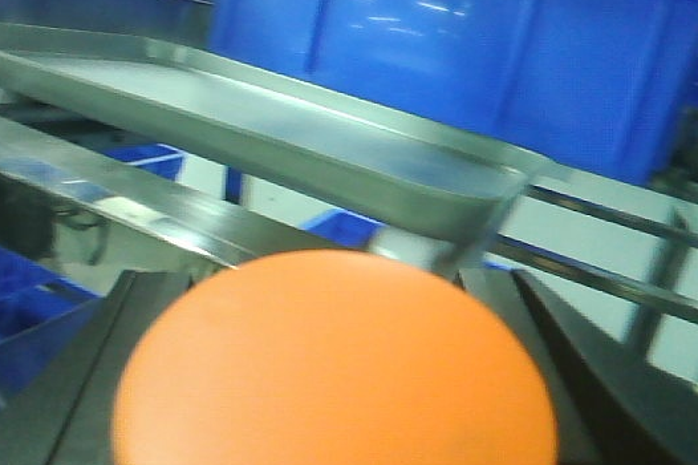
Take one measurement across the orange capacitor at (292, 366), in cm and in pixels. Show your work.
Real size ≈ 4.9 cm
Endpoints: (126, 366), (535, 366)
Apparent size = 535 - 126 = 409 px
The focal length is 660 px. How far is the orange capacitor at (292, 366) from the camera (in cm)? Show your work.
Distance from the camera = focal length * real size / apparent size = 660 * 4.9 / 409 = 7.9 cm
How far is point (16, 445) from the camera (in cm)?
7.4
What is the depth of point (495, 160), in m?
0.453
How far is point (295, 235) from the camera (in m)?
0.262
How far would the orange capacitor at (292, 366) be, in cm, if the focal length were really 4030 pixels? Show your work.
Distance from the camera = focal length * real size / apparent size = 4030 * 4.9 / 409 = 48.3 cm
